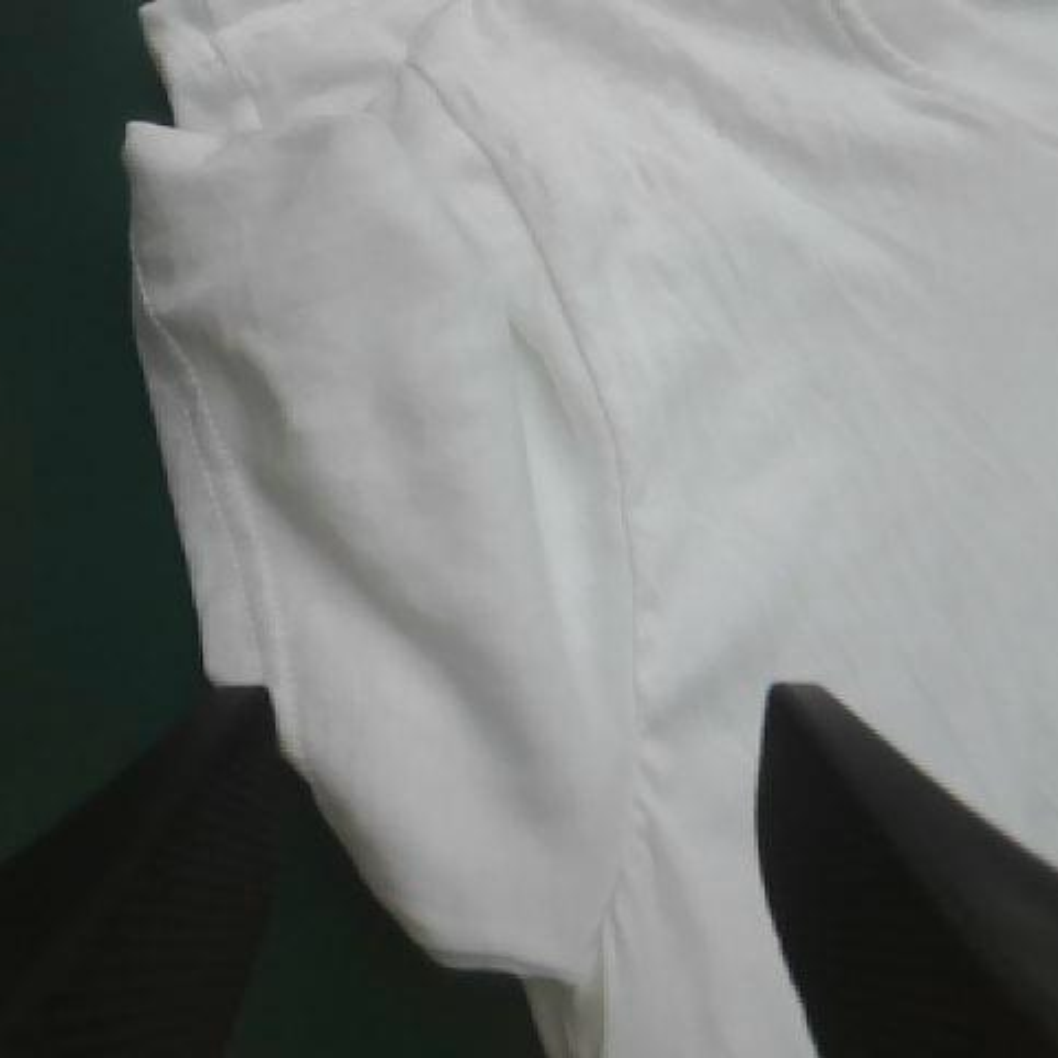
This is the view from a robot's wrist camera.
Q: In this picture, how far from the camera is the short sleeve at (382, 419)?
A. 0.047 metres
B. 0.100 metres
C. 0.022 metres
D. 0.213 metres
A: D.
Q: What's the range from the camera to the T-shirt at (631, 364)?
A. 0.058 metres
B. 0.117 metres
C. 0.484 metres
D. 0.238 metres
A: D.
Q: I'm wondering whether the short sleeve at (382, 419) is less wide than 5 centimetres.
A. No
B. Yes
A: A.
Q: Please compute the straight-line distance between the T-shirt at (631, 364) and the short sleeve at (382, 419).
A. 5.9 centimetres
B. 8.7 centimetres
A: A.
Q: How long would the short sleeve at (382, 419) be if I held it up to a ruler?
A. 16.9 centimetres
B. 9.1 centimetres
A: A.
